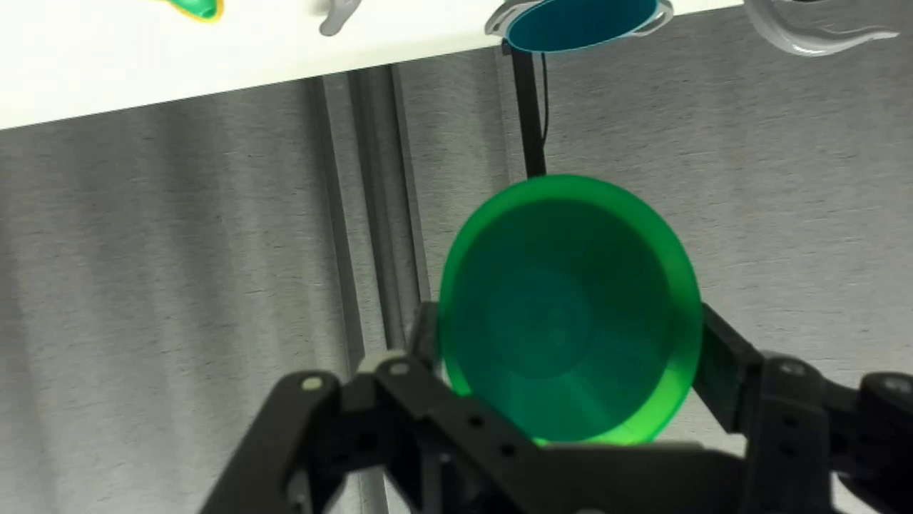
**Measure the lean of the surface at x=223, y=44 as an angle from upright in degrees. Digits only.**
90

